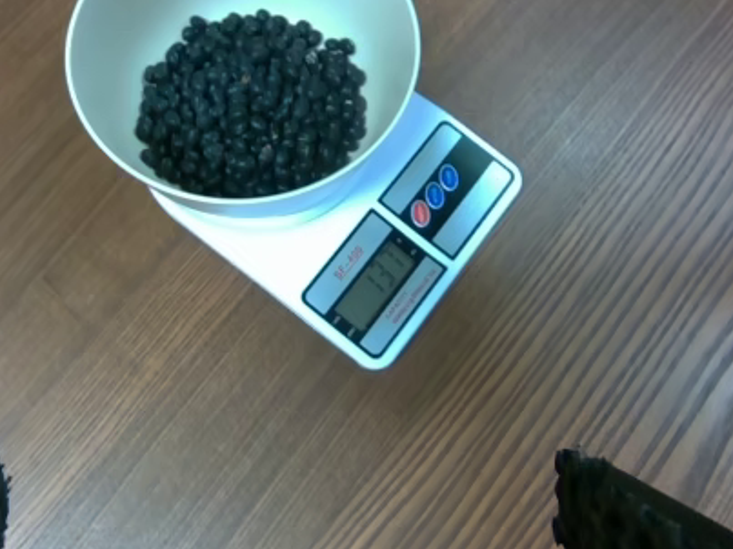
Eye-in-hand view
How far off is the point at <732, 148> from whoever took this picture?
15.9 inches
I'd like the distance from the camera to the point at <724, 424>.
14.1 inches
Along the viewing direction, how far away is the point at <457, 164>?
14.1 inches
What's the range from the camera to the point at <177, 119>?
12.3 inches
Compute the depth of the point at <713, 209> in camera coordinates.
15.4 inches
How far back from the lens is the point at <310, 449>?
12.8 inches
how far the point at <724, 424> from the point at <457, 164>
8.3 inches
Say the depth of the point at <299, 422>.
13.0 inches
